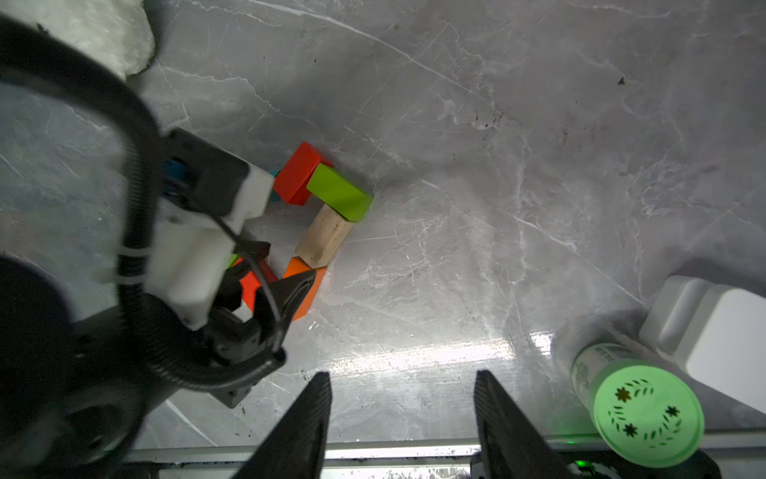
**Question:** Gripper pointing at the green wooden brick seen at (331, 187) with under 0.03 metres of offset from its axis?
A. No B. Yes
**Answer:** A. No

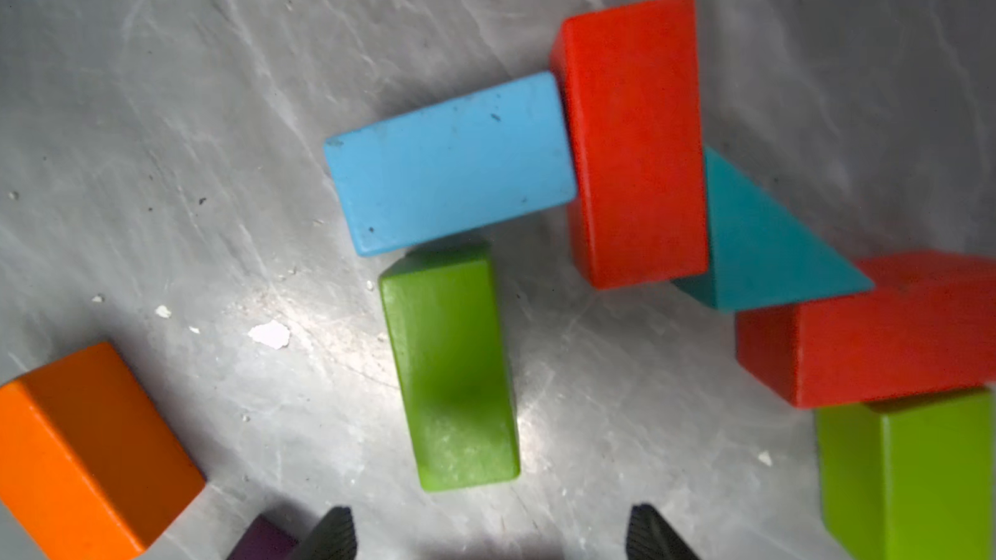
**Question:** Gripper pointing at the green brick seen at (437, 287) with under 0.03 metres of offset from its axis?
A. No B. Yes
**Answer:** A. No

